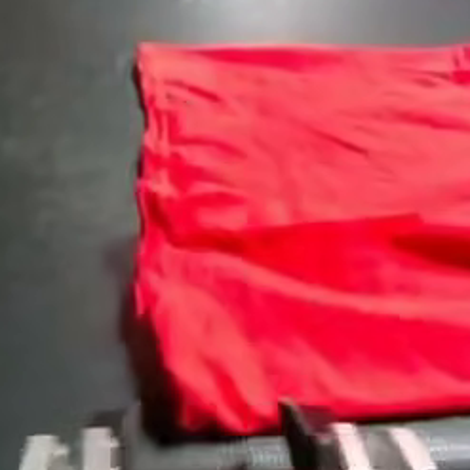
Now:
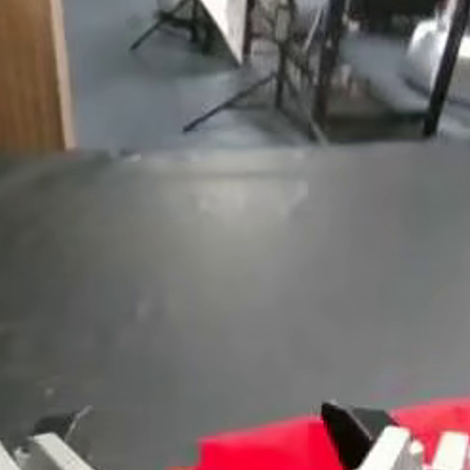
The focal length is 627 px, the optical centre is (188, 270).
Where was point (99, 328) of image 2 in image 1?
[84, 73]
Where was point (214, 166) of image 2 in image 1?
out of view
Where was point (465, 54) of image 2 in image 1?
out of view
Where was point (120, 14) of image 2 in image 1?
out of view
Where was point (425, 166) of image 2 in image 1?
out of view
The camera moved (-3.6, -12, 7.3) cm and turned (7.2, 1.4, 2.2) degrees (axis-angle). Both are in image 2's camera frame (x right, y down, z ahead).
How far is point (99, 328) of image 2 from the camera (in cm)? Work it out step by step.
Same point in image 1: (84, 73)
Lens distortion: small
With the camera's turn undone = (84, 73) rotated by (-7.2, -1.4, -2.2) degrees = (66, 160)
Parallax in y = 160 − 328 = -168 px
Pixels from centre = 160 − 270 = -110 px
Depth = (focal length × move down − pixels from centre × move ahead) / parallax = (627 × (-12) − (-110) × 7.3) / (-168) = (-7524 − (-803)) / (-168) = -6721 / (-168) = 40.0 cm
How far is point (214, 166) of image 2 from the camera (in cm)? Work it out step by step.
Same point in image 1: out of view, so can't triangulate
Depth ≈ 57.8 cm
